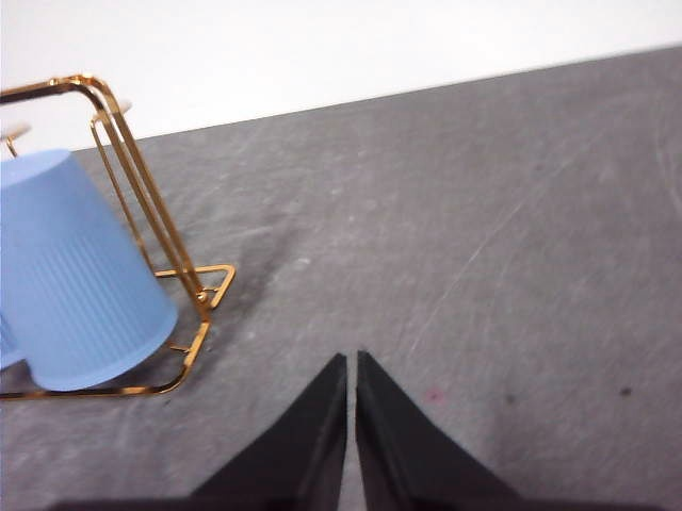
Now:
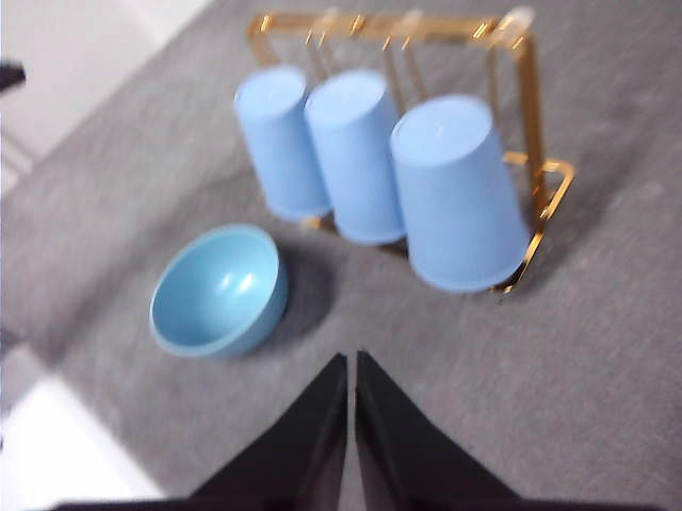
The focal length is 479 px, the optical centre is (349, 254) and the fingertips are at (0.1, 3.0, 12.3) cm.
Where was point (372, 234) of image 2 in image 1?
out of view
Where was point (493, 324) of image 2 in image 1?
[158, 429]
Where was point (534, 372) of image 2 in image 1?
[208, 462]
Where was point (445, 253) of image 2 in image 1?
[66, 331]
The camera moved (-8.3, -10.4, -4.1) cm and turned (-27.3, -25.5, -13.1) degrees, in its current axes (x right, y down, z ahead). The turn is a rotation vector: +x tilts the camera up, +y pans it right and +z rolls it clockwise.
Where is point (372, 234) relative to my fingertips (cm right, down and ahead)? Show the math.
Match in image 1: out of view, so can't triangulate
Estimated depth: about 37.0 cm
Right of the camera = (x - centre x) * depth / focal length = (372 - 349) * 37.0 / 479 = 1.8 cm
Down from the camera = (y - centre y) * depth / focal length = (234 - 254) * 37.0 / 479 = -1.5 cm
Offset = (right, down, depth) - fingertips = (1.8, -1.5, 37.0) - (0.1, 3.0, 12.3) = (1.7, -4.5, 24.7) cm
Would closing now pinch that exact spot? no
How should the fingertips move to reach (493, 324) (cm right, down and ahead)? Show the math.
Match in image 1: (158, 429)
Lens distortion: small
Corrected for the turn = (158, 429) rotated by (27.3, 25.5, 13.1) degrees = (380, 169)
Parallax in y = 169 - 324 = -155 px
Pixels from centre = 169 - 254 = -85 px
Depth = (focal length * move down - pixels from centre * move ahead) / parallax = (479 * (-10.4) - (-85) * (-4.1)) / (-155) = (-4981.6 - 348.5) / (-155) = -5330.1 / (-155) = 34.4 cm
Right of the camera = (x - centre x) * depth / focal length = (493 - 349) * 34.4 / 479 = 10.3 cm
Down from the camera = (y - centre y) * depth / focal length = (324 - 254) * 34.4 / 479 = 5.0 cm
Offset = (right, down, depth) - fingertips = (10.3, 5.0, 34.4) - (0.1, 3.0, 12.3) = (10.2, 2.0, 22.1) cm
Would closing now pinch that exact spot? no
